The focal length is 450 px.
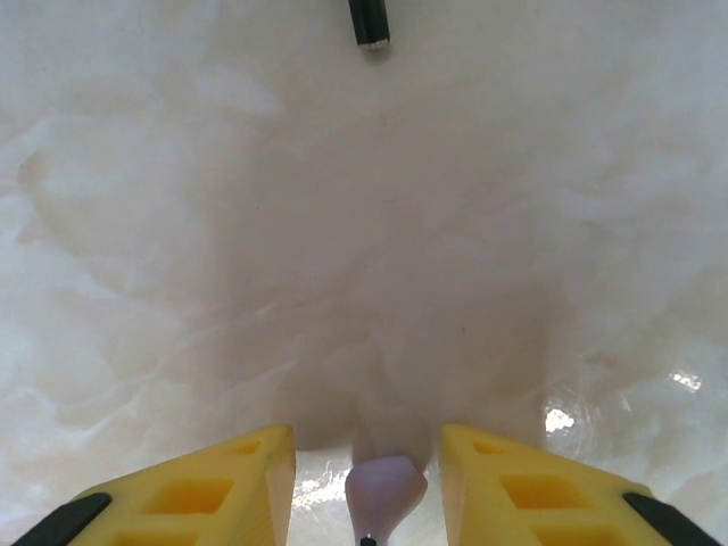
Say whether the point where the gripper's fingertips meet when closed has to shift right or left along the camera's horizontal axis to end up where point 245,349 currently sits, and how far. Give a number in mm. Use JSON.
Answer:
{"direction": "left", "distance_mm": 26}

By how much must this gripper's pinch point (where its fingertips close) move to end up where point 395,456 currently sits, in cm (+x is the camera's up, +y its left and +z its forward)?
(-0.2, -0.6, 0.0)

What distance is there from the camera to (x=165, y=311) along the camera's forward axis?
9.5 centimetres

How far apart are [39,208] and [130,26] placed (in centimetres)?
4.2

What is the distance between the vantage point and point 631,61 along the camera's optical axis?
0.076 metres

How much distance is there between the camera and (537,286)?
85 mm

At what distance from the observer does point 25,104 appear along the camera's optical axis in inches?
3.52

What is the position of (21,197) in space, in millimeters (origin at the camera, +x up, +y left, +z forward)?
(17, 73, 94)

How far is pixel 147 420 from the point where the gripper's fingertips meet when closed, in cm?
5.0

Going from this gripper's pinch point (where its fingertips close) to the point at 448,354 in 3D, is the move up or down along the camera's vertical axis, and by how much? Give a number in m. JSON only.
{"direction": "up", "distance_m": 0.020}

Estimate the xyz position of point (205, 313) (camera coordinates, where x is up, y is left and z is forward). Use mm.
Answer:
(-7, 33, 94)

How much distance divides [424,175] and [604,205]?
3.3cm

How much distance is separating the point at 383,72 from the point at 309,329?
0.168 ft

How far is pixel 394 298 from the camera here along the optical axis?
8.8 cm

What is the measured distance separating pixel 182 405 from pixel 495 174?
0.081m

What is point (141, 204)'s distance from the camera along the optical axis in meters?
0.091

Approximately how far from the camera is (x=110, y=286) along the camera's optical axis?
0.312 feet

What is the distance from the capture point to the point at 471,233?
84 millimetres

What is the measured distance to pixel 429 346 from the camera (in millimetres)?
90

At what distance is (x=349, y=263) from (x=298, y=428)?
0.125ft

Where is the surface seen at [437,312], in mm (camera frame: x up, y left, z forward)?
(-7, -14, 88)

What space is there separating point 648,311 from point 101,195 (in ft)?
0.362
